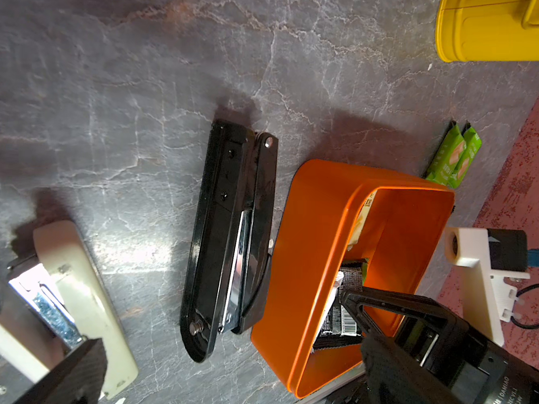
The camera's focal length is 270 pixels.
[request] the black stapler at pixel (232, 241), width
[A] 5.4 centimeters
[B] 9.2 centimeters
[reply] A
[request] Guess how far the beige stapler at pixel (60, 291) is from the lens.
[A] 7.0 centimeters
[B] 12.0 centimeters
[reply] B
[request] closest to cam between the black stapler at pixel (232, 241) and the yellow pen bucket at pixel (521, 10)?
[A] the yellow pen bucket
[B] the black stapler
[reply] B
